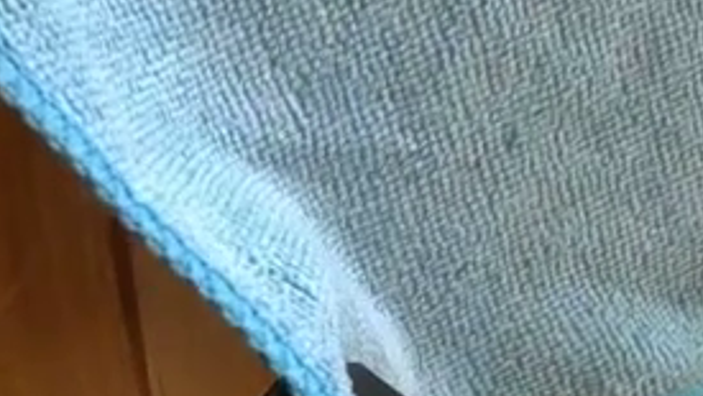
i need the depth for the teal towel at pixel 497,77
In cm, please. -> Maybe 12.7 cm.
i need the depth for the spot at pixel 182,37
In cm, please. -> Maybe 11.3 cm.
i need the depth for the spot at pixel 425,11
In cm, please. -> Maybe 12.2 cm.
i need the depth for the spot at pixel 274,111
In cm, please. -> Maybe 11.9 cm.
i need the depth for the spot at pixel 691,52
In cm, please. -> Maybe 13.5 cm.
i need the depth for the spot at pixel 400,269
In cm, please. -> Maybe 12.5 cm.
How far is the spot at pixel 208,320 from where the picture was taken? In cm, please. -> 13.5 cm or so.
